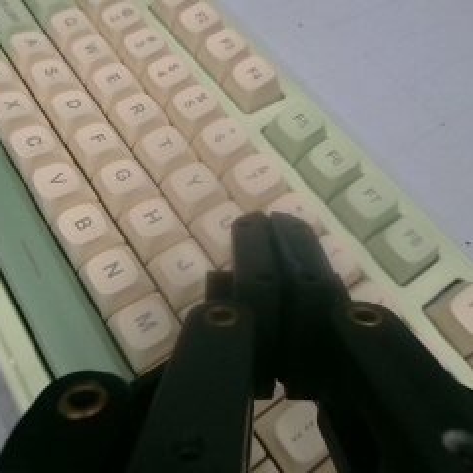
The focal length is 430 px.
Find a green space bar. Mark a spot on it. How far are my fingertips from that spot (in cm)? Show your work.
Where the fingertips would meet: pixel (265, 261), depth: about 11.2 cm
Green space bar: pixel (62, 320), depth: about 11.9 cm
Forward = object depth - fingertip depth = 11.9 - 11.2 = 0.7 cm
Right of the fingertips: about -5.6 cm
Down from the fingertips: about 1.7 cm
Distance = sqrt(forward^2 + right^2 + down^2) = sqrt(0.7^2 + (-5.6)^2 + 1.7^2) = 5.9 cm
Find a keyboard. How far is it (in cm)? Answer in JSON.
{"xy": [103, 125], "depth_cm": 15.3}
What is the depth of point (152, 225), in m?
0.136
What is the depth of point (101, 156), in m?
0.147
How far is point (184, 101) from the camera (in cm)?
15.8
